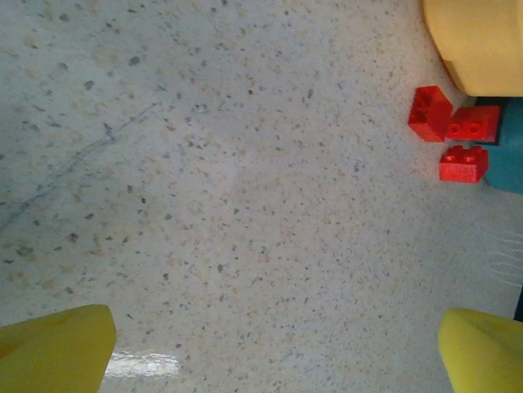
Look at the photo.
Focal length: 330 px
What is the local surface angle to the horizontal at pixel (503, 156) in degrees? 80
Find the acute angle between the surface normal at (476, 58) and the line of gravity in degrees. 80
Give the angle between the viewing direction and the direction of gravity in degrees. 40
